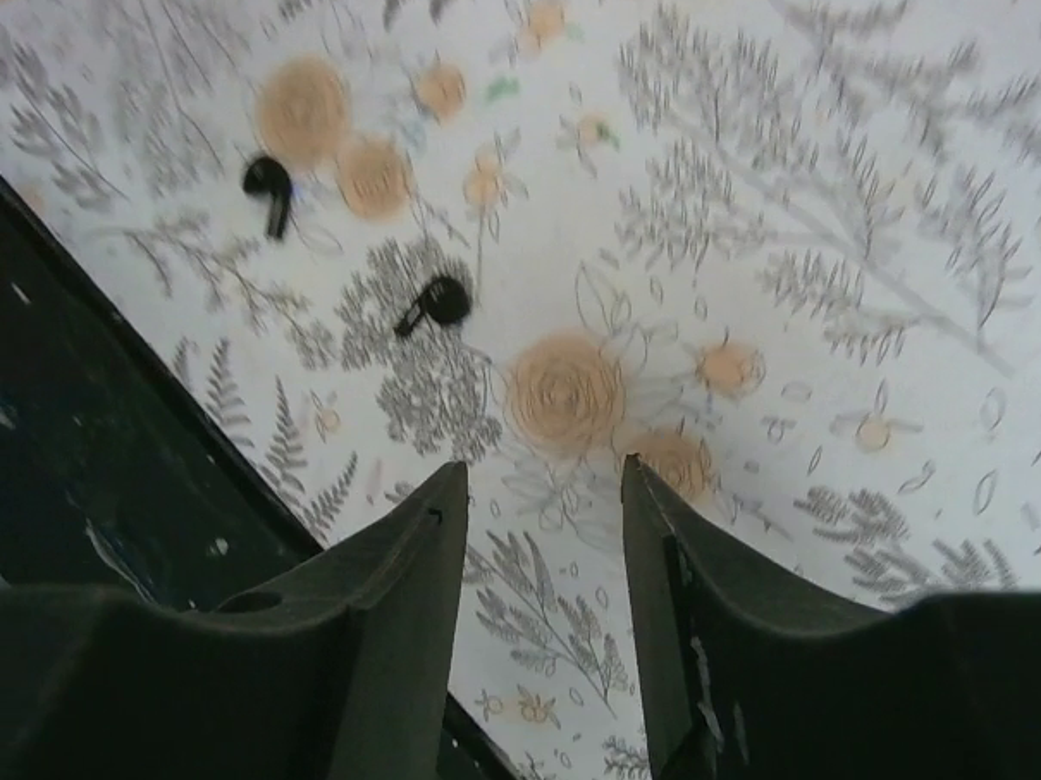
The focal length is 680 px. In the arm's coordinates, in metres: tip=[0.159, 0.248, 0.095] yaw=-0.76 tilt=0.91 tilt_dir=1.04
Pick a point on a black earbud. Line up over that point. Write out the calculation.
Black earbud: pixel (265, 176)
Going straight down, the gripper lands at: (614, 450)
Error right in the image ≈ -0.128 m
Error up in the image ≈ 0.098 m
Image right, in the arm's axes = (cos(yaw), sin(yaw)) = (cos(-0.76), sin(-0.76)) = (0.725, -0.689)
Image up, in the arm's axes = (-sin(yaw), cos(yaw)) = (0.689, 0.725)
Move = error right × image right + error up × image up = -0.128 × (0.725, -0.689) + 0.098 × (0.689, 0.725) = (-0.025, 0.159) m
Goal = tip + move = (0.159, 0.248) + (-0.025, 0.159) = (0.134, 0.407) m
Length of the move = √((-0.025)² + 0.159²) = 0.161 m
Lined up to begin with (within 0.02 m)? 0.161 ≥ 0.02, so no
